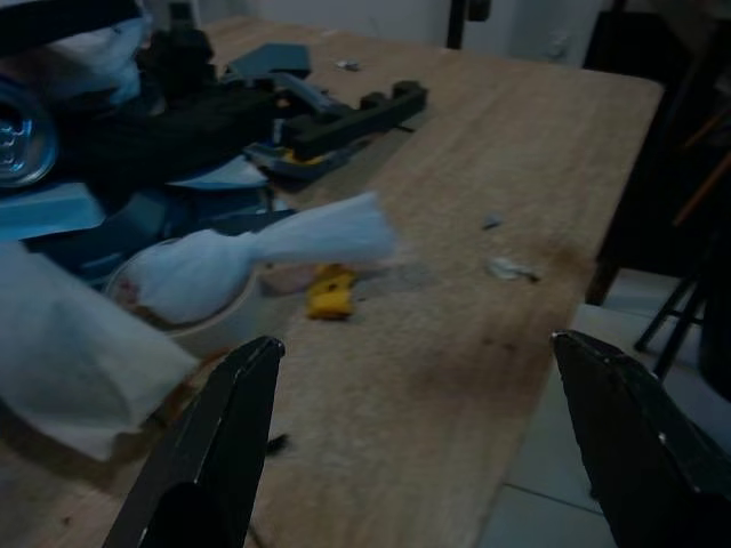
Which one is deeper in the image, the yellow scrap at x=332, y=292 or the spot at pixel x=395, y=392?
My answer is the yellow scrap at x=332, y=292.
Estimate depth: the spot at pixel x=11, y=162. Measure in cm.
24.2 cm or so.
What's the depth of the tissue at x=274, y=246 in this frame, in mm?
262 mm from the camera.
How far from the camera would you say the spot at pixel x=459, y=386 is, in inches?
Somewhere near 9.1 in.
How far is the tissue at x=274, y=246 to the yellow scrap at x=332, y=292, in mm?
Roughly 43 mm.
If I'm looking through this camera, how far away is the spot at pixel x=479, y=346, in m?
The spot at pixel x=479, y=346 sits about 0.250 m away.
